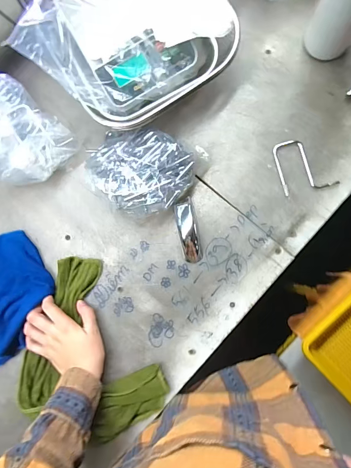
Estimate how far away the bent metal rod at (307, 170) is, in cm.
51.7
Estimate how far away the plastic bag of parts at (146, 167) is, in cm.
51.2
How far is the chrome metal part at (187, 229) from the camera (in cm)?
52.2
